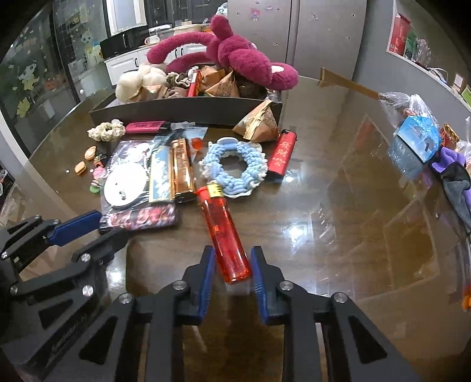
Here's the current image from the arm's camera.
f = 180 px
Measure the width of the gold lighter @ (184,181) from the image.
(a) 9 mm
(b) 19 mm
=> (b) 19 mm
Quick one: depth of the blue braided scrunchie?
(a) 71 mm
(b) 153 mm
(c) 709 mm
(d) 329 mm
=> (b) 153 mm
